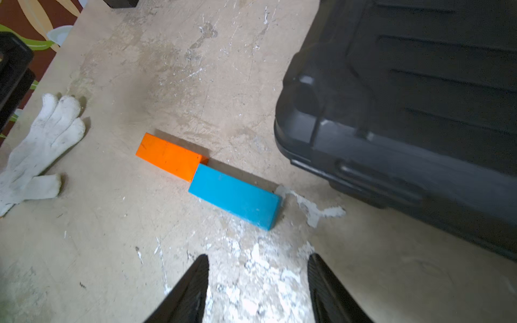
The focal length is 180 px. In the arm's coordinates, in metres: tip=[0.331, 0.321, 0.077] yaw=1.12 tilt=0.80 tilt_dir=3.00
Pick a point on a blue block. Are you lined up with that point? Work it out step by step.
Blue block: pixel (239, 197)
Where the gripper would land if lowered straight down: (281, 247)
Gap right in the picture ≈ -0.033 m
Gap up in the picture ≈ 0.039 m
Picture right, in the arm's axes = (cos(yaw), sin(yaw)) = (cos(1.12), sin(1.12)) = (0.436, 0.900)
Picture up, in the arm's axes = (-sin(yaw), cos(yaw)) = (-0.900, 0.436)
Move = gap right × picture right + gap up × picture up = -0.033 × (0.436, 0.900) + 0.039 × (-0.900, 0.436) = (-0.049, -0.013) m
New position = tip + move = (0.331, 0.321) + (-0.049, -0.013) = (0.282, 0.308) m
Length of the move = √((-0.049)² + (-0.013)²) = 0.051 m
Lined up (within 0.02 m)? 0.051 ≥ 0.02, so no
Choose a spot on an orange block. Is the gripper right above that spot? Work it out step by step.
Orange block: pixel (178, 160)
Where the gripper would land if lowered straight down: (281, 247)
Gap right in the picture ≈ -0.106 m
Gap up in the picture ≈ 0.077 m
Picture right, in the arm's axes = (cos(yaw), sin(yaw)) = (cos(1.12), sin(1.12)) = (0.436, 0.900)
Picture up, in the arm's axes = (-sin(yaw), cos(yaw)) = (-0.900, 0.436)
Move = gap right × picture right + gap up × picture up = -0.106 × (0.436, 0.900) + 0.077 × (-0.900, 0.436) = (-0.116, -0.062) m
New position = tip + move = (0.331, 0.321) + (-0.116, -0.062) = (0.215, 0.259) m
Length of the move = √((-0.116)² + (-0.062)²) = 0.132 m
Lined up (within 0.02 m)? 0.132 ≥ 0.02, so no
